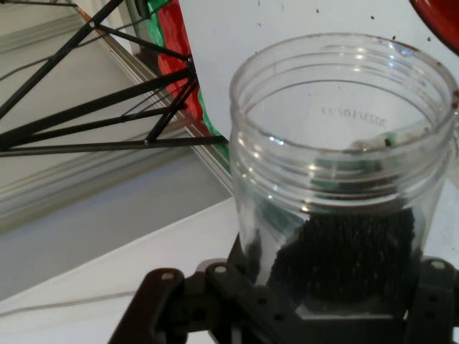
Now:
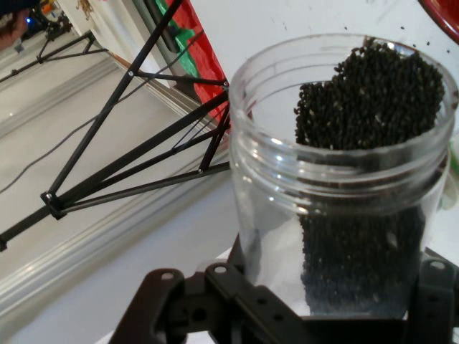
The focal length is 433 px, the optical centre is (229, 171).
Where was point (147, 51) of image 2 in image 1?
[114, 6]
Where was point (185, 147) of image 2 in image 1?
[135, 117]
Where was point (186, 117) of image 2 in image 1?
[139, 86]
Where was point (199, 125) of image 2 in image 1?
[154, 98]
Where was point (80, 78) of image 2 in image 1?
[42, 28]
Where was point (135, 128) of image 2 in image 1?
[89, 91]
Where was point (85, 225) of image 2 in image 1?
[12, 178]
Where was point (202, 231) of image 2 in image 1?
[136, 206]
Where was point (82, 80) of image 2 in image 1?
[43, 31]
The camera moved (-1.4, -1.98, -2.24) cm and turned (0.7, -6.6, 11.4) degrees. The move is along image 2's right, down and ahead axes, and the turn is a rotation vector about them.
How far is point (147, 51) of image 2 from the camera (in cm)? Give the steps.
Match in image 1: (114, 6)
Lens distortion: small
Corrected for the turn = (114, 6) rotated by (-0.7, 6.6, -11.4) degrees = (138, 37)
Disparity in y = 37 - 51 = -14 px
Pixels from centre = 37 - 171 = -134 px
Depth = (focal length · move down - pixels from centre · move ahead) / disparity = (433 · (-1.98) - (-134) · (-2.24)) / (-14) = (-857.34 - 300.16) / (-14) = -1157.5 / (-14) = 82.7 cm
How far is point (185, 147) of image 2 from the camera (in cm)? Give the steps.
Match in image 1: (135, 117)
Lens distortion: small
Corrected for the turn = (135, 117) rotated by (-0.7, 6.6, -11.4) degrees = (178, 138)
Disparity in y = 138 - 147 = -9 px, too small to triangulate
Depth ≈ 105.7 cm
